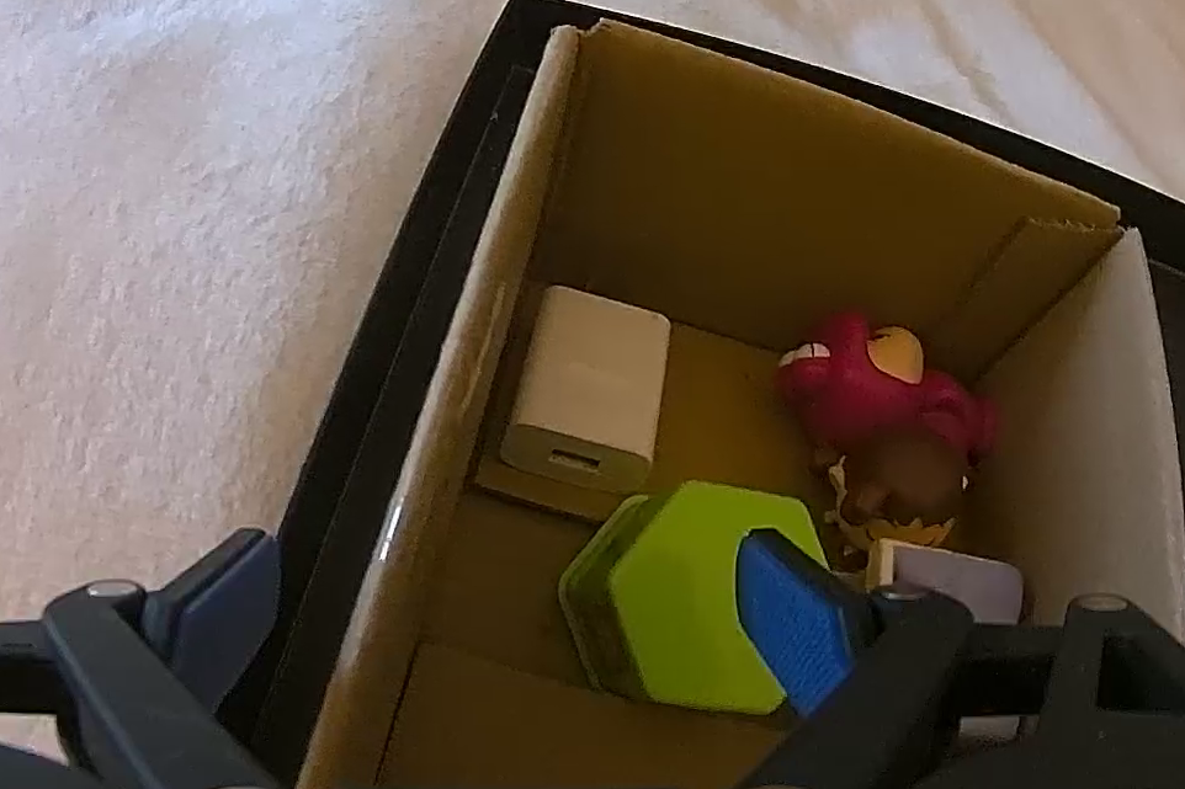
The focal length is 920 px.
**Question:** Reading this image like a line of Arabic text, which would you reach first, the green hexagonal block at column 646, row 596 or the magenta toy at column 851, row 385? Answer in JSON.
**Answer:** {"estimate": "the magenta toy"}

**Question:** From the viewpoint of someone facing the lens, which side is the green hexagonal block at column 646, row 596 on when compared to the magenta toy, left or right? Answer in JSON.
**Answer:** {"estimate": "right"}

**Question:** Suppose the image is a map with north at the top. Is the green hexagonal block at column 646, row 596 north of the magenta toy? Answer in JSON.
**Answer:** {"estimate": "no"}

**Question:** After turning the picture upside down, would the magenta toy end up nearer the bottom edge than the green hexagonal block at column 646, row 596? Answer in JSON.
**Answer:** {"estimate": "yes"}

